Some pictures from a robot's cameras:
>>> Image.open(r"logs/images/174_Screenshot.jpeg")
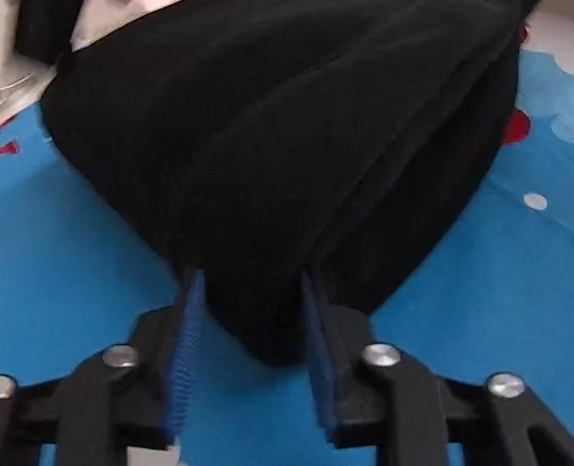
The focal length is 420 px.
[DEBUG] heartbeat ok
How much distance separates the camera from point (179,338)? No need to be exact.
approximately 4 inches

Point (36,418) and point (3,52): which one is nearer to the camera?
point (36,418)

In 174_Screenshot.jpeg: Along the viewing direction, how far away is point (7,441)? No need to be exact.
approximately 2 inches

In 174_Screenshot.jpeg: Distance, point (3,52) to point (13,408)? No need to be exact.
approximately 37 inches

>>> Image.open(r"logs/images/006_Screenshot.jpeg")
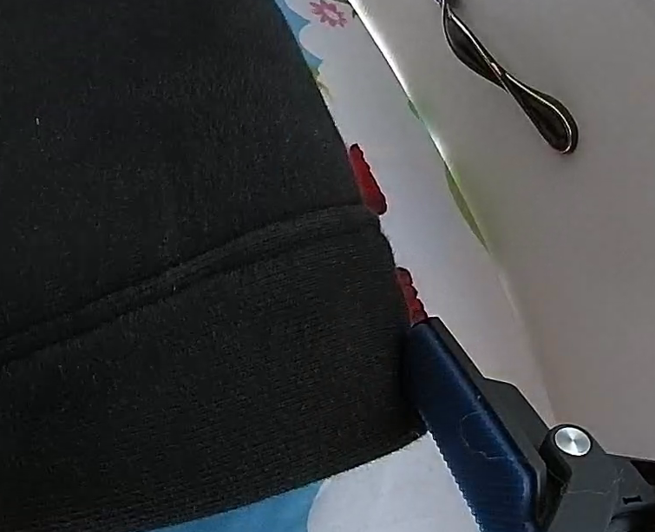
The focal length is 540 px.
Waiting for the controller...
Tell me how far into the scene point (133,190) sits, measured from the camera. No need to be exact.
approximately 5 inches

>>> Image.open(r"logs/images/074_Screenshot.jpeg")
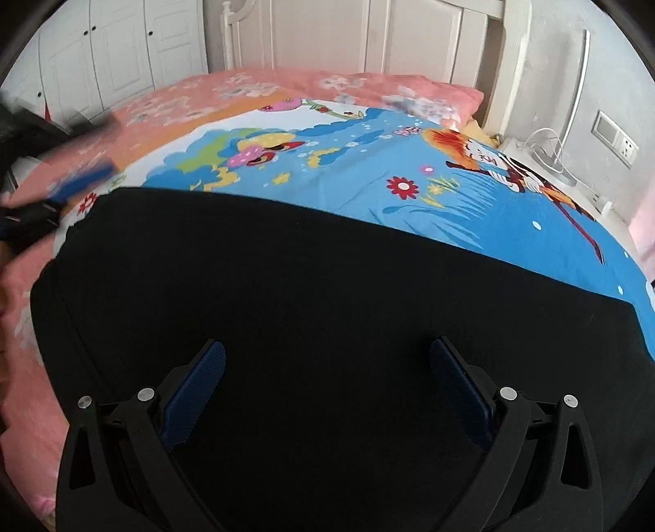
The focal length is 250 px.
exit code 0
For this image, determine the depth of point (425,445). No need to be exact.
approximately 4 inches

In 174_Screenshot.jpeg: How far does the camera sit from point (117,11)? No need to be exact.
approximately 31 inches

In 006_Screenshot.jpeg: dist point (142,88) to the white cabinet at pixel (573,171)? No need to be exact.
approximately 6 inches

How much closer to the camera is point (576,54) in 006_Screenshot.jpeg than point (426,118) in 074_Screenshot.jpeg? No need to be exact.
9 inches

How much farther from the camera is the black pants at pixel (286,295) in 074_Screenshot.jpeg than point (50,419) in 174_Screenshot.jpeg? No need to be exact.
3 inches

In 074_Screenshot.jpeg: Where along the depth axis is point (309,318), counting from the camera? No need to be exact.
approximately 5 inches

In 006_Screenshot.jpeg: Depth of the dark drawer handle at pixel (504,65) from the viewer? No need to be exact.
approximately 9 inches

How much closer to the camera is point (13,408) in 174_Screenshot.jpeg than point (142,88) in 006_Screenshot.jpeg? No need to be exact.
3 inches

